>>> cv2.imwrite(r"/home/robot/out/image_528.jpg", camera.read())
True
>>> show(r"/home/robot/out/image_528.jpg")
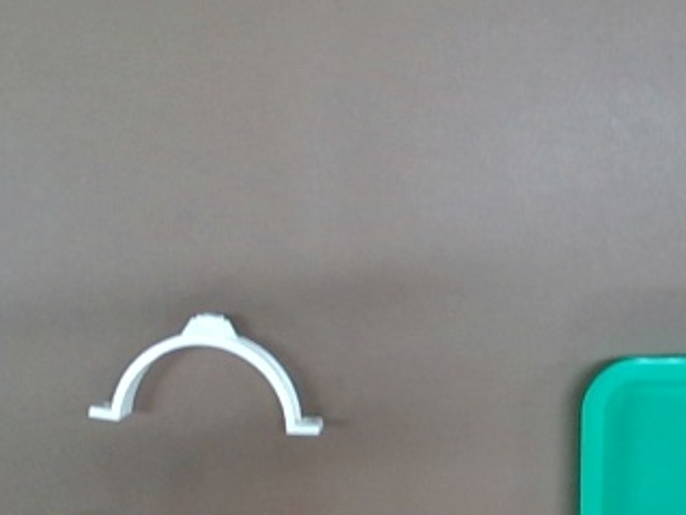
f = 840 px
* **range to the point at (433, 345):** 21.5 inches
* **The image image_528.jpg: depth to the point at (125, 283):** 22.7 inches
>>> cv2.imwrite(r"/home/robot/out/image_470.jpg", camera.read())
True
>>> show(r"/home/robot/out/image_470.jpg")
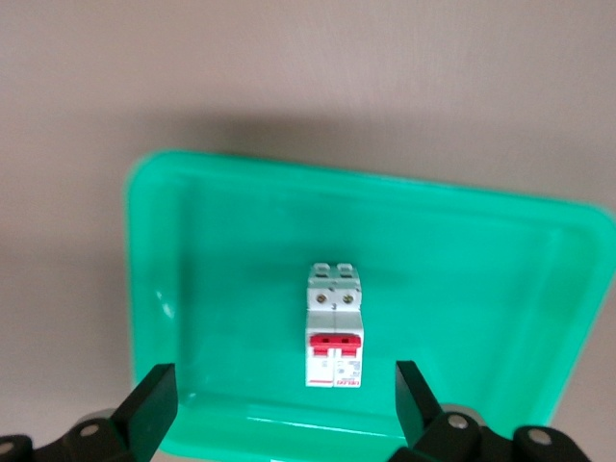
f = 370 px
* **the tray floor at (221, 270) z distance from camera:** 11.3 inches
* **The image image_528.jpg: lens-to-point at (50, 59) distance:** 22.6 inches
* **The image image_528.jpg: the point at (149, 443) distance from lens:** 22.9 inches
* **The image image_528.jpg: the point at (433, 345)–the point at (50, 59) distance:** 12.0 inches
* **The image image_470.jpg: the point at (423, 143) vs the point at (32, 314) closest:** The point at (423, 143)
